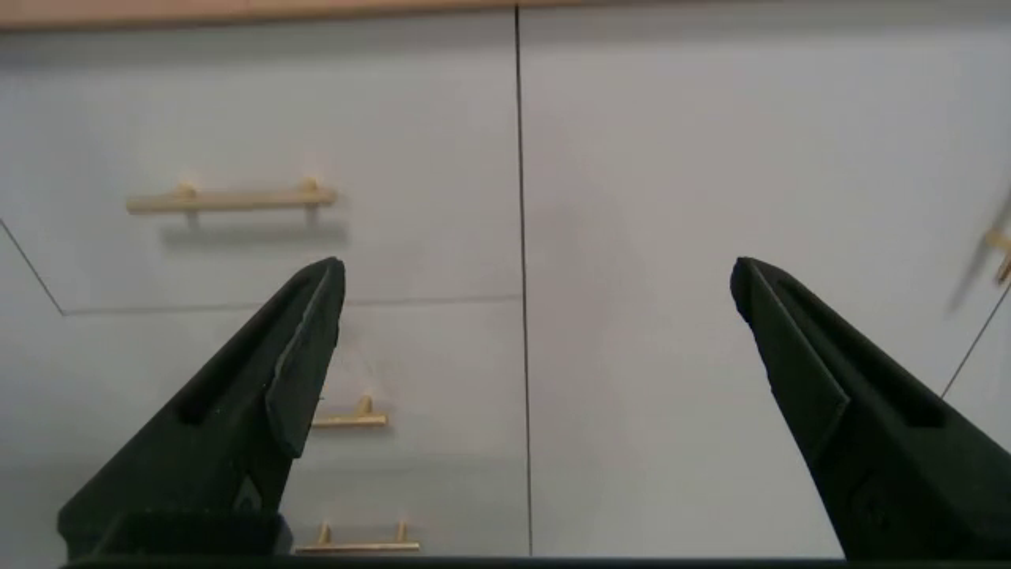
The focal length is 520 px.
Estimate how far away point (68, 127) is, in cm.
33.1
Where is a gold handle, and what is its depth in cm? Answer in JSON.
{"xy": [184, 199], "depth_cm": 34.8}
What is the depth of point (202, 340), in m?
0.448
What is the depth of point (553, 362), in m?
0.476
